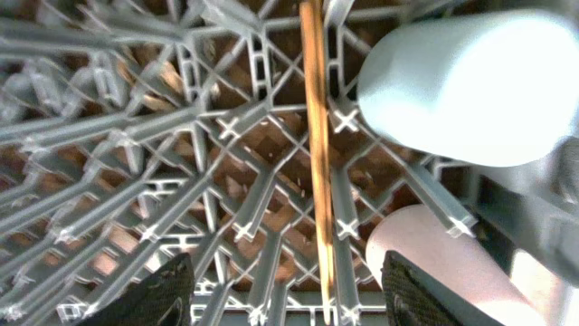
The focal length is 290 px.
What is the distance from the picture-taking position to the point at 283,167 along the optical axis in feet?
0.758

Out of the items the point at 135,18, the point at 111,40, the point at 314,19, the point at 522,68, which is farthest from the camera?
the point at 111,40

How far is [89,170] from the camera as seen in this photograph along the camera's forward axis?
9.28 inches

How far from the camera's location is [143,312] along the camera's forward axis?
6.4 cm

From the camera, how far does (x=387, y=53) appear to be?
0.525 feet

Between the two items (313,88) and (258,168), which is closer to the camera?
(313,88)

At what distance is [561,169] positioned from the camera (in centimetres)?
14.2

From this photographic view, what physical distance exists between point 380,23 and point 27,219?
0.269m

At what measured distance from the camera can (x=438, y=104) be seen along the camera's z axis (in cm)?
11.2

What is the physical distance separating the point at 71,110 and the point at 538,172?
1.022ft

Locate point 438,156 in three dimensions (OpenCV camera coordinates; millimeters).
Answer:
(107, -5, 211)

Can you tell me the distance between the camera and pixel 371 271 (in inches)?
8.66

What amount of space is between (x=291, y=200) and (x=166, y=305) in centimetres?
15.3

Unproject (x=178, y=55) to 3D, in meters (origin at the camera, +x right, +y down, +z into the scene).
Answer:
(-0.079, -0.076, 0.205)

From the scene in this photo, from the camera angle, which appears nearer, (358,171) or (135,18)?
(135,18)

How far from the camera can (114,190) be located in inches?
8.27

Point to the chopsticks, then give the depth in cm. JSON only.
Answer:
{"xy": [316, 163], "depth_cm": 21.0}

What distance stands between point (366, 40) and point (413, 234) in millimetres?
131
